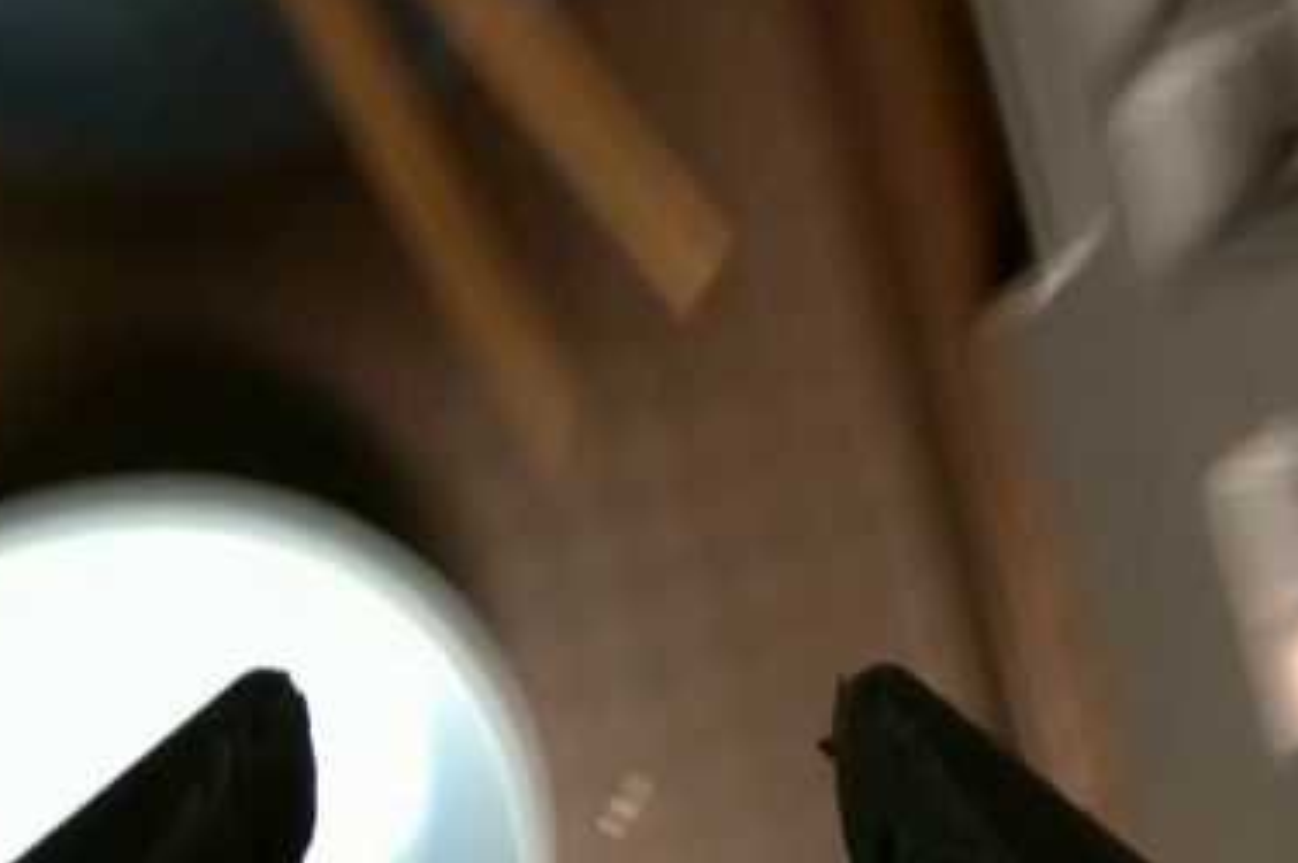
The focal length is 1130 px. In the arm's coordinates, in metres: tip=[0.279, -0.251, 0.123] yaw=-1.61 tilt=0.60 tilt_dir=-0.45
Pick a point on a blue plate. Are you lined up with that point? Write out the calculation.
Blue plate: pixel (53, 36)
Where the gripper would land if lowered straight down: (381, 558)
Gap right in the picture ≈ -0.064 m
Gap up in the picture ≈ 0.097 m
Picture right, in the arm's axes = (cos(yaw), sin(yaw)) = (cos(-1.61), sin(-1.61)) = (-0.039, -0.999)
Picture up, in the arm's axes = (-sin(yaw), cos(yaw)) = (0.999, -0.039)
Move = gap right × picture right + gap up × picture up = -0.064 × (-0.039, -0.999) + 0.097 × (0.999, -0.039) = (0.099, 0.060) m
New position = tip + move = (0.279, -0.251) + (0.099, 0.060) = (0.378, -0.191) m
Distance to move = √(0.099² + 0.060²) = 0.116 m
Lined up (within 0.02 m)? 0.116 ≥ 0.02, so no
